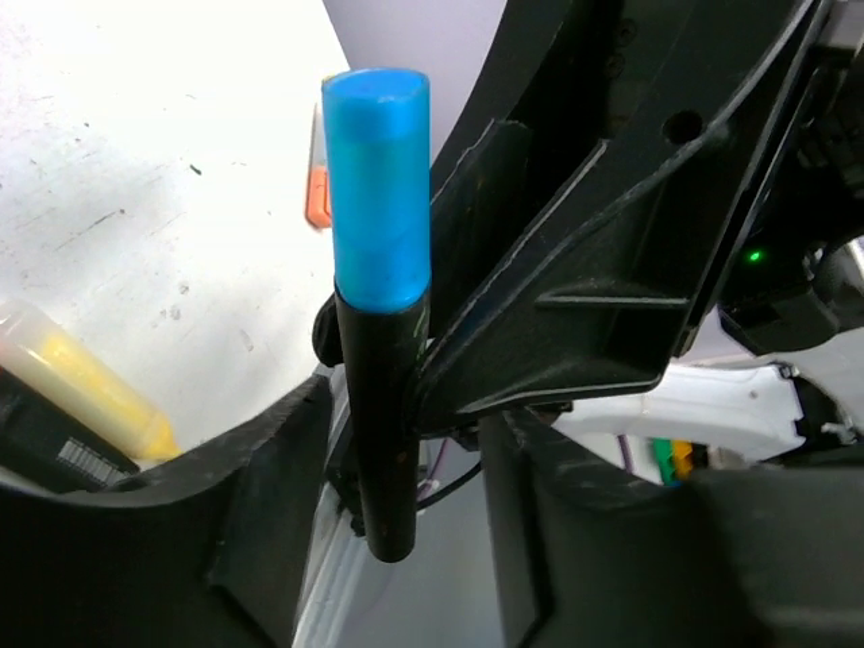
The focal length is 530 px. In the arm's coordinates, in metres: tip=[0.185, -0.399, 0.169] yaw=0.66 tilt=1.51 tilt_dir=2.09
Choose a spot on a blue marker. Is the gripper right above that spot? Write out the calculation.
Blue marker: pixel (375, 108)
Where the gripper would land: (402, 388)
Gap right in the image ≈ -0.085 m
Gap up in the image ≈ -0.001 m
Image right, in the arm's axes = (cos(yaw), sin(yaw)) = (cos(0.66), sin(0.66)) = (0.790, 0.613)
Image up, in the arm's axes = (-sin(yaw), cos(yaw)) = (-0.613, 0.790)
Move = gap right × image right + gap up × image up = -0.085 × (0.790, 0.613) + (-0.001) × (-0.613, 0.790) = (-0.067, -0.053) m
Target = tip + move = (0.185, -0.399) + (-0.067, -0.053) = (0.118, -0.452) m
Length of the move = √((-0.067)² + (-0.053)²) = 0.085 m
Lined up (within 0.02 m)? 0.085 ≥ 0.02, so no
